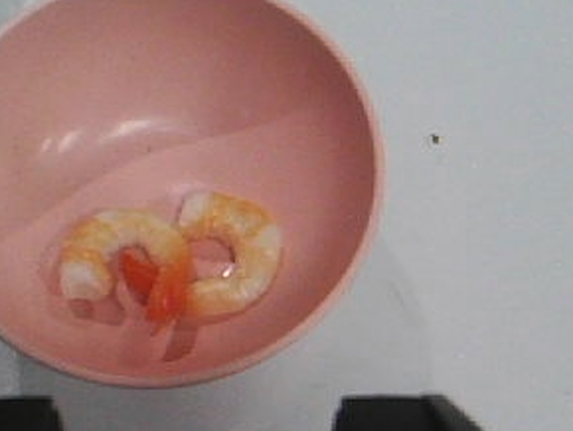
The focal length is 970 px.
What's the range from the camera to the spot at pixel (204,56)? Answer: ~32.8cm
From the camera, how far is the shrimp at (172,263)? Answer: ~31.6cm
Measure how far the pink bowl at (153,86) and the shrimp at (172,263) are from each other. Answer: ~6.4cm
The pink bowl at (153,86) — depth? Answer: ~33.4cm
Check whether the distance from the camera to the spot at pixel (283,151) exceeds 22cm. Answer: yes
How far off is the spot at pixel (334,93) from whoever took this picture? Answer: ~30.8cm
